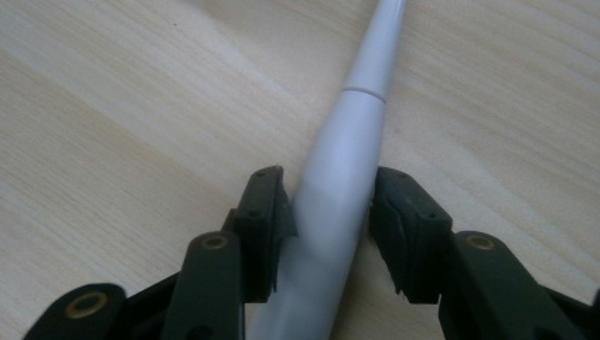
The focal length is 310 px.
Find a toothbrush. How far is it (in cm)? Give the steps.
Position in the image: (361, 121)
Edge pixels: (306, 163), (374, 184)
Size in the image = √((374 − 306)² + (184 − 163)²) = 71 px
Physical size ≈ 2.1 cm
Depth = focal length × physical size ÷ size in the image = 310 × 2.1 ÷ 71 = 9.2 cm
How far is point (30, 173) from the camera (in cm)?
12.6
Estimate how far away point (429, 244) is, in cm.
7.0
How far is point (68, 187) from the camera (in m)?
0.125
